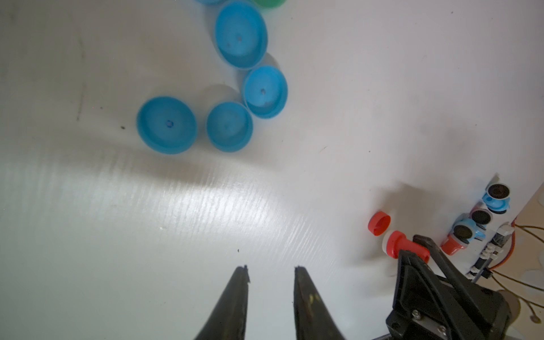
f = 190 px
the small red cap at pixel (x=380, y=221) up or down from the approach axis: down
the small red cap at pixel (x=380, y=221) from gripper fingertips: 0.17m
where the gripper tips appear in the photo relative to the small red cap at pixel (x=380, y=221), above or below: below
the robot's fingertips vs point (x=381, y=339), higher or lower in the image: higher
